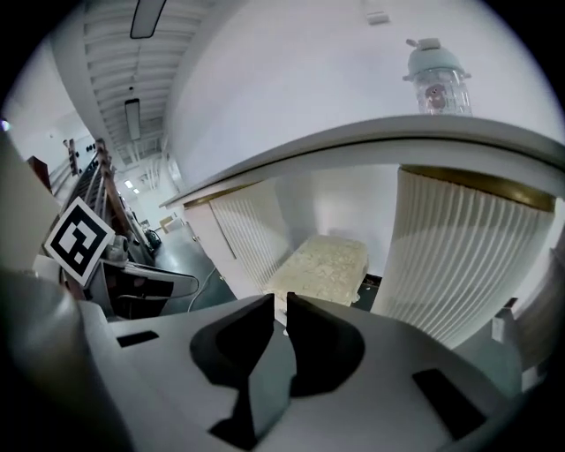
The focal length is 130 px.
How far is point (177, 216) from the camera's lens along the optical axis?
12.121 feet

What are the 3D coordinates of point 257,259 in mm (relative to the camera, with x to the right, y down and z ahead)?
(-94, 122, 489)

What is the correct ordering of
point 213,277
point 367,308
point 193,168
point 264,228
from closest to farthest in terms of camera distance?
point 264,228 → point 367,308 → point 213,277 → point 193,168

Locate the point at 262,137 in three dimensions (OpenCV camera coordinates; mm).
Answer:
(-112, -513, 673)

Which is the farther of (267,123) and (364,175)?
(267,123)

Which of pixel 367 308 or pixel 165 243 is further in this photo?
pixel 165 243

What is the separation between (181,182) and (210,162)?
1.500 meters

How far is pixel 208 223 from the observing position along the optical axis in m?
0.392

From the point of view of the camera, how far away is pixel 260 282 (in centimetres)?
53.4

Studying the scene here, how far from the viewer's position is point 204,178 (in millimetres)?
1380

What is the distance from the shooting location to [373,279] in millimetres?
649

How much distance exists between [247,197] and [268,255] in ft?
0.783

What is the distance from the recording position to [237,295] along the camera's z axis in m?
0.615

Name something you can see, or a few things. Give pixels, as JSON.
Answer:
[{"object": "small lidded jar", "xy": [434, 80]}, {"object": "stool", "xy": [322, 264]}]

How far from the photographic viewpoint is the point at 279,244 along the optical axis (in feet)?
1.780

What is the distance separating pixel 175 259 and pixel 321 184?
207.1 centimetres

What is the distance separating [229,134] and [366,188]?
941mm

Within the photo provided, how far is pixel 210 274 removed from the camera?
1.119m
